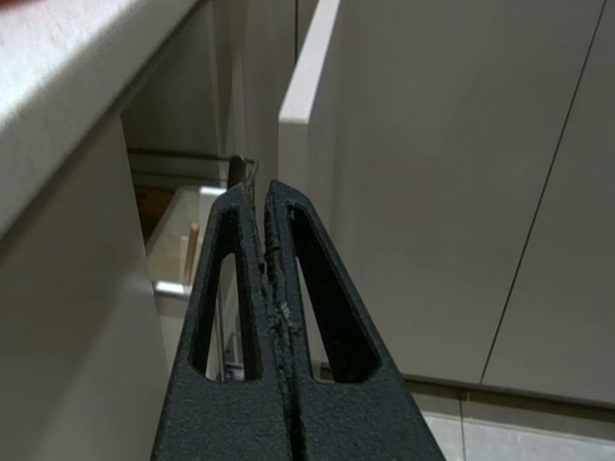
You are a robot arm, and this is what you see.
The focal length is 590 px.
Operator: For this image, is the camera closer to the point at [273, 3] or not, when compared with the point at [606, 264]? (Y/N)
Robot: Y
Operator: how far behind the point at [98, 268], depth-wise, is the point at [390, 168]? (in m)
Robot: 0.456
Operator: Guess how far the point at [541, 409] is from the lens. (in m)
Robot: 1.158
